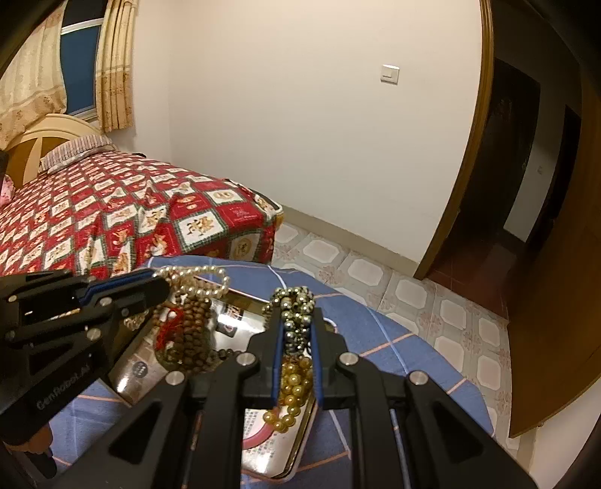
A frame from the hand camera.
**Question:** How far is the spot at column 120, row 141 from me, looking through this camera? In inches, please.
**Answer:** 58

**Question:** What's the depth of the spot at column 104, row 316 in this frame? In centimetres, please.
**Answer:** 8

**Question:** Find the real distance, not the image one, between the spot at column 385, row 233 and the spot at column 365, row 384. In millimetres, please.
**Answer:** 1299

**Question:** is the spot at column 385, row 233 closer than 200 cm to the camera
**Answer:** yes

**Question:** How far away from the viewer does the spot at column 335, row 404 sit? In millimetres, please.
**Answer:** 66

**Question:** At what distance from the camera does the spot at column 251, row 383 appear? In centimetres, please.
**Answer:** 7

